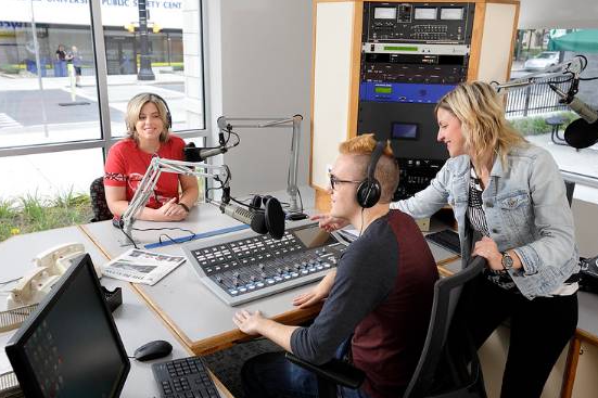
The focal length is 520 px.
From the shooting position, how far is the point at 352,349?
155 cm

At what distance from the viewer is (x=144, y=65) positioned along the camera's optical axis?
3.70 meters

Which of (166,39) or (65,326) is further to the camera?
(166,39)

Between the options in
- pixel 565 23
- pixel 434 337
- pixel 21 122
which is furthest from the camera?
pixel 21 122

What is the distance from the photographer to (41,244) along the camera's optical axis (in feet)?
7.00

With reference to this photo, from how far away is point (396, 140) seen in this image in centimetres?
256

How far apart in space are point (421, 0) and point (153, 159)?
1413 mm

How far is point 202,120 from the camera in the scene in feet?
13.0

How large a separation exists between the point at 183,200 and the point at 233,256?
0.82m

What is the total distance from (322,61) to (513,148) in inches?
49.3

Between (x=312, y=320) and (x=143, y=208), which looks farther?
(x=143, y=208)

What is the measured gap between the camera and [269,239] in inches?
79.9

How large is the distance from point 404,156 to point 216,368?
1.40 metres

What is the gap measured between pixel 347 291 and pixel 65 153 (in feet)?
9.23

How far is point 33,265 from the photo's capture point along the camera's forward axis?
1916 millimetres

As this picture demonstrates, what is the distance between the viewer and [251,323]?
59.4 inches

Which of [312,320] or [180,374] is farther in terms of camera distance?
[312,320]

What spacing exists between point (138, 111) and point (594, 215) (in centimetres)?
227

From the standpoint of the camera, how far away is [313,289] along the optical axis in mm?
1753

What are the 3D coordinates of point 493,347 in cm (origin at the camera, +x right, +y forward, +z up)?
(75, 201, -57)

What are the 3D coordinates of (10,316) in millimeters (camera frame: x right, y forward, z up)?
(-789, 1426, -320)

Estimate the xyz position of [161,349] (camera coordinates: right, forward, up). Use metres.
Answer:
(-0.36, 1.38, -0.40)

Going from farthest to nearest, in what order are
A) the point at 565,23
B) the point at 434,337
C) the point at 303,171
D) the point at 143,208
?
the point at 303,171 → the point at 565,23 → the point at 143,208 → the point at 434,337
